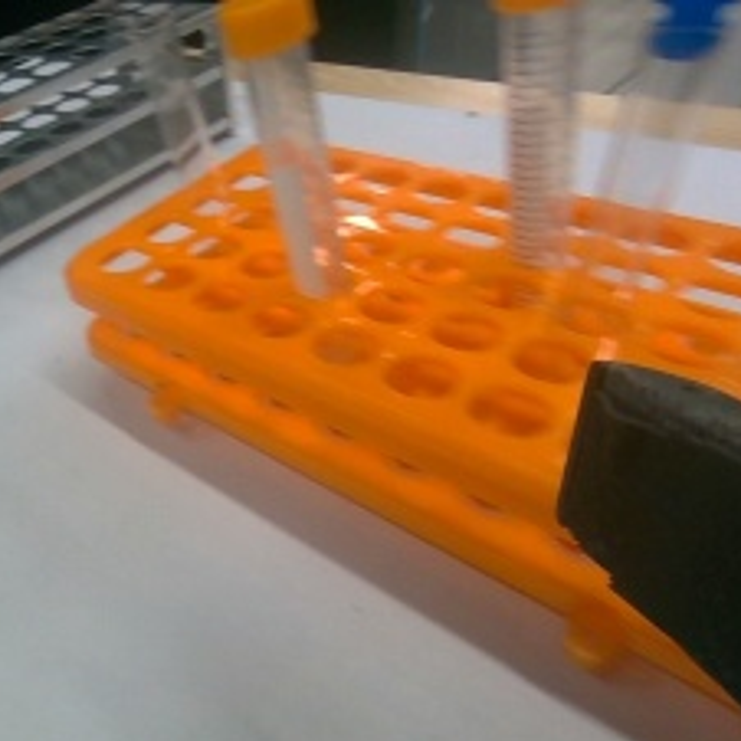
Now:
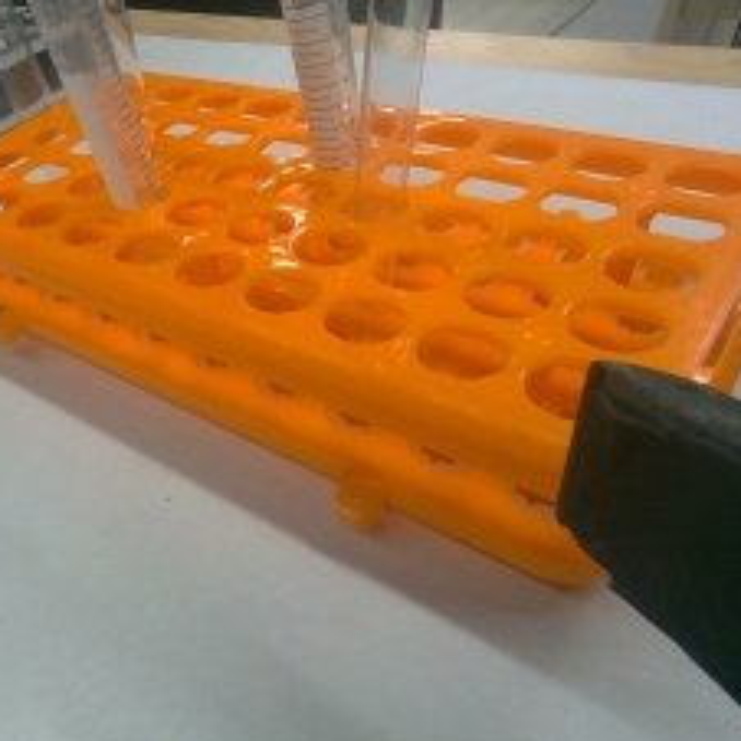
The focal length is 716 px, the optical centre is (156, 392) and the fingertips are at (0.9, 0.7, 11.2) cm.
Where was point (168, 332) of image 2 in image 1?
[347, 427]
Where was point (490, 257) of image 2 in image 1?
[734, 380]
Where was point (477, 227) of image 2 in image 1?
[714, 346]
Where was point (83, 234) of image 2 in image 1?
[245, 313]
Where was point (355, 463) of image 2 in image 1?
[582, 597]
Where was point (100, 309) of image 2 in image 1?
[271, 395]
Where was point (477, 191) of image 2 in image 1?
[705, 304]
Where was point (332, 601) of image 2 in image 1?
out of view
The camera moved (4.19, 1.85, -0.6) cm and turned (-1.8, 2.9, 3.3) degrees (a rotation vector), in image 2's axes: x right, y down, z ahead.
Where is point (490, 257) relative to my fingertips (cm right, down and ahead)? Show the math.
In image 1: (734, 380)
Lens distortion: small
Corrected for the turn = (734, 380) rotated by (1.8, -2.9, -3.3) degrees = (675, 327)
Disparity in x = 675 - 490 = 185 px
Pixels from centre = 675 - 156 = 519 px
Depth = (focal length * move right - pixels from centre * move ahead) / disparity = (716 * 4.19 - 519 * (-0.6)) / 185 = (3000.04 - (-311.4)) / 185 = 3311.44 / 185 = 17.9 cm
Right of the camera = (x - centre x) * depth / focal length = (490 - 156) * 17.9 / 716 = 8.3 cm
Down from the camera = (y - centre y) * depth / focal length = (257 - 392) * 17.9 / 716 = -3.4 cm
From the fingertips = (right, down, depth) - fingertips = (8.3, -3.4, 17.9) - (0.9, 0.7, 11.2) = (7.4, -4.1, 6.7) cm
Is that point where the fingertips would close? no
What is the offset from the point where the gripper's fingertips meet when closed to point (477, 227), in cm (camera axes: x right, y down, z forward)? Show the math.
In image 1: (714, 346)
Lens distortion: small
Corrected for the turn = (714, 346) rotated by (1.8, -2.9, -3.3) degrees = (656, 295)
Disparity in x = 656 - 477 = 179 px
Pixels from centre = 656 - 156 = 500 px
Depth = (focal length * move right - pixels from centre * move ahead) / disparity = (716 * 4.19 - 500 * (-0.6)) / 179 = (3000.04 - (-300)) / 179 = 3300.04 / 179 = 18.4 cm
Right of the camera = (x - centre x) * depth / focal length = (477 - 156) * 18.4 / 716 = 8.2 cm
Down from the camera = (y - centre y) * depth / focal length = (227 - 392) * 18.4 / 716 = -4.2 cm
From the fingertips = (right, down, depth) - fingertips = (8.2, -4.2, 18.4) - (0.9, 0.7, 11.2) = (7.3, -4.9, 7.2) cm
Is that point where the fingertips would close? no
